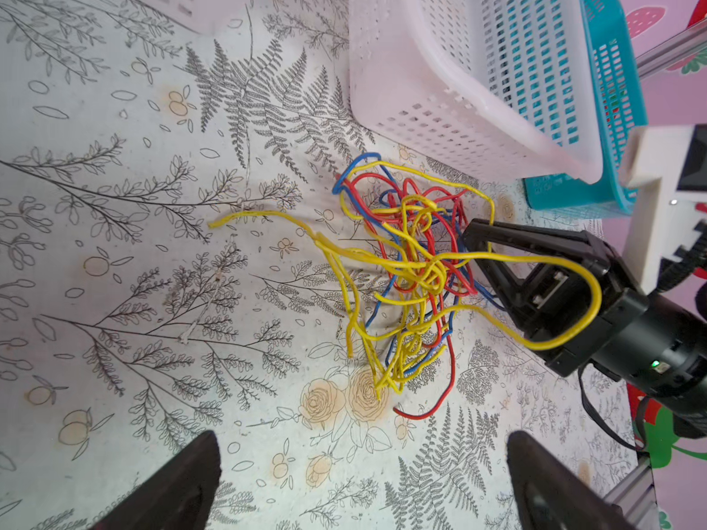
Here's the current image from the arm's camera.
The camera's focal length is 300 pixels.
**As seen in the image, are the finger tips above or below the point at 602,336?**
below

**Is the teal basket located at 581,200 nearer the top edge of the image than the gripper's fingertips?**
yes

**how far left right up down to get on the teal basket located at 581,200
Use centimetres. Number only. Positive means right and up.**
26.3, 0.3

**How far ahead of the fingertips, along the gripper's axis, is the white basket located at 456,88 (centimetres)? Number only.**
12.4

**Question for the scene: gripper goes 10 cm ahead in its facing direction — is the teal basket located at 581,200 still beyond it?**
yes

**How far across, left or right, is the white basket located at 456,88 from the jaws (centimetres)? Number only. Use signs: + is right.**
5.1

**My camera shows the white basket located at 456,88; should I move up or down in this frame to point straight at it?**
up

